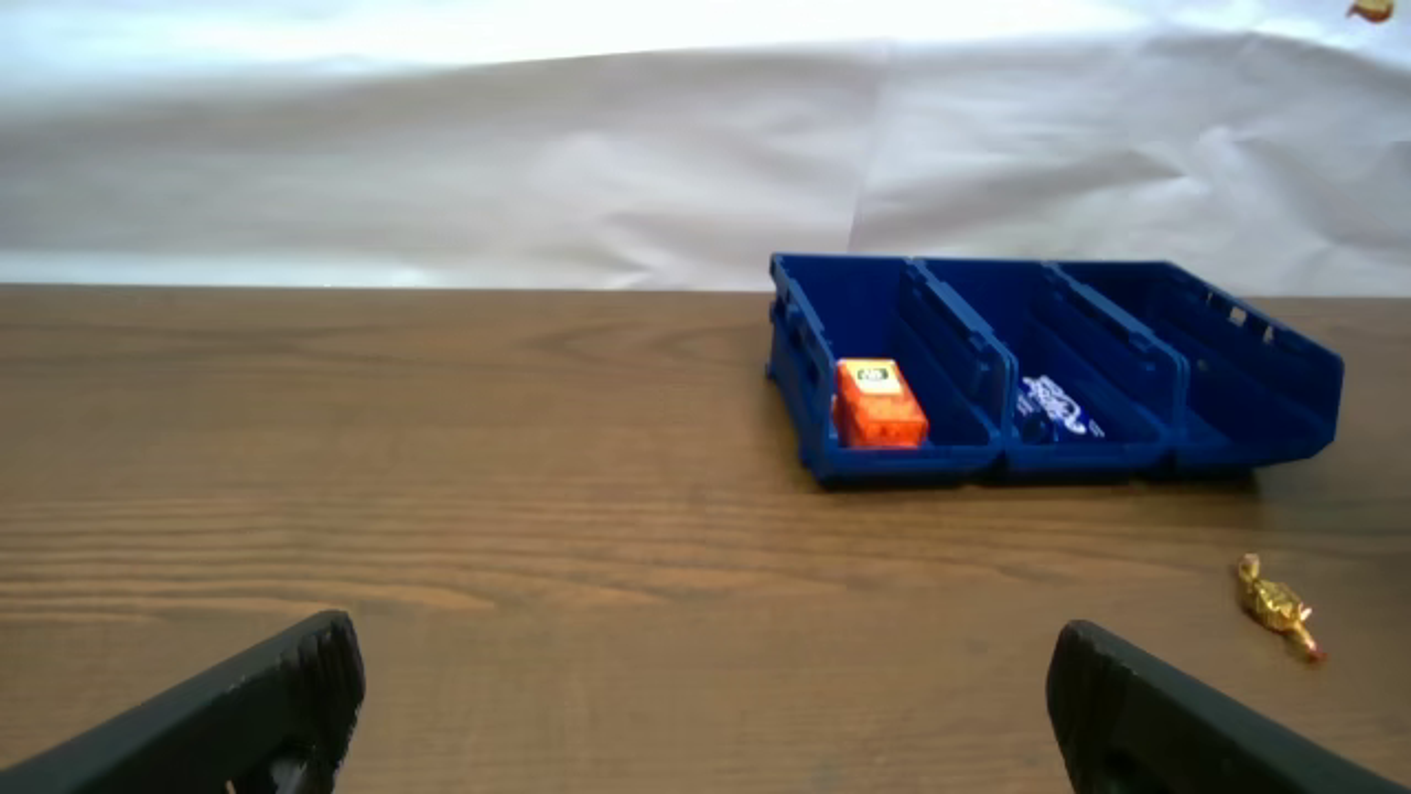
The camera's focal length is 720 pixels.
<question>Does a 11 centimetres opening suffice to grasp the orange candy seen at column 880, row 402 across its width? Write 1 for yes and 0 for no.</question>
<answer>1</answer>
<question>Which is nearer to the camera, would you say: the tray seen at column 1103, row 459 or the loose gold candy seen at column 1277, row 605? Reply in plain English.</question>
<answer>The loose gold candy is closer to the camera.</answer>
<question>How much is the distance from the orange candy seen at column 880, row 402 to the tray seen at column 1103, row 459? I need it in centimetres. Reply in plain English.</question>
<answer>Around 12.9 centimetres, point to point.</answer>
<question>Tell me the distance from the viewpoint to the orange candy seen at column 880, row 402. I need it in centimetres. Reply in plain English.</question>
<answer>39.8 centimetres, roughly.</answer>
